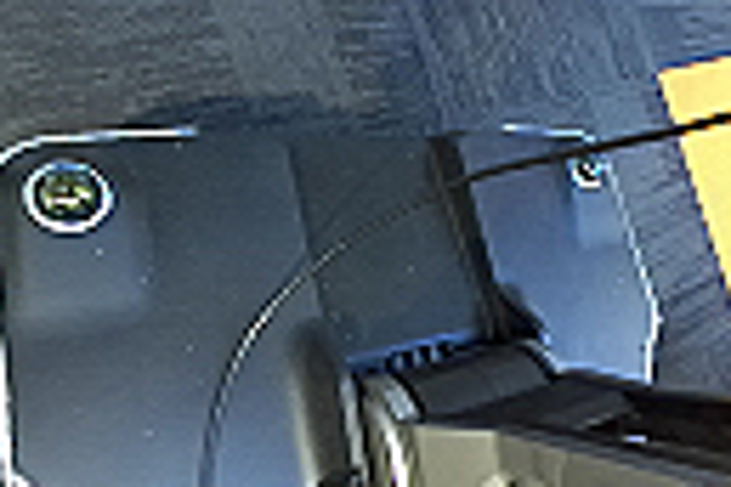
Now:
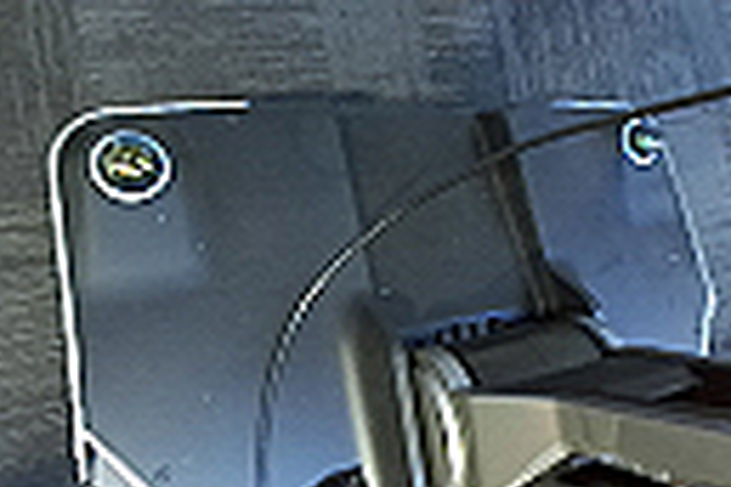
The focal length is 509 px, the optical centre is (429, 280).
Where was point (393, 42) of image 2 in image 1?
[308, 47]
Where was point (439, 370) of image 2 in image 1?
[387, 401]
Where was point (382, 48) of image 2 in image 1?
[297, 55]
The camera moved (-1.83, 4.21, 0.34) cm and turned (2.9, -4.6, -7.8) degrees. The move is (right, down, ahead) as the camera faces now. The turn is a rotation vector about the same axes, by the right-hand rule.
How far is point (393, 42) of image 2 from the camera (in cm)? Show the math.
Same point in image 1: (308, 47)
Lens distortion: small
Corrected for the turn = (308, 47) rotated by (-2.9, 4.6, 7.8) degrees = (382, 69)
Disparity in y = 69 - 42 = 27 px
Pixels from centre = 69 - 280 = -211 px
Depth = (focal length × move down - pixels from centre × move ahead) / disparity = (509 × 4.21 - (-211) × 0.34) / 27 = (2142.89 - (-71.74)) / 27 = 2214.63 / 27 = 82.0 cm
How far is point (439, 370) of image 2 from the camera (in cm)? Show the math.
Same point in image 1: (387, 401)
Lens distortion: small
Corrected for the turn = (387, 401) rotated by (-2.9, 4.6, 7.8) degrees = (410, 424)
Disparity in y = 424 - 370 = 54 px
Pixels from centre = 424 - 280 = 144 px
Depth = (focal length × move down - pixels from centre × move ahead) / disparity = (509 × 4.21 - 144 × 0.34) / 54 = (2142.89 - 48.96) / 54 = 2093.93 / 54 = 38.8 cm
